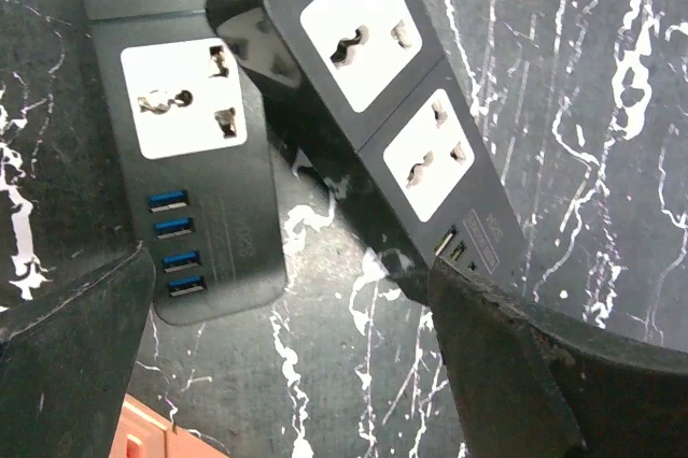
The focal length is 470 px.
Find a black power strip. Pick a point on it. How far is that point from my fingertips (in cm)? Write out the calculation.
Where the fingertips would meet: at (286, 260), depth ≈ 14.9 cm
Black power strip: at (183, 97), depth ≈ 14.7 cm
Ahead = object depth − fingertip depth = 14.7 − 14.9 = -0.2 cm
Right of the fingertips ≈ -3.2 cm
Down from the fingertips ≈ -5.1 cm
Distance = √(ahead² + right² + down²) = √((-0.2)² + (-3.2)² + (-5.1)²) = 6.0 cm
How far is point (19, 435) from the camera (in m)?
0.078
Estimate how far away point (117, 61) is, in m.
0.138
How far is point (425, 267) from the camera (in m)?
0.173
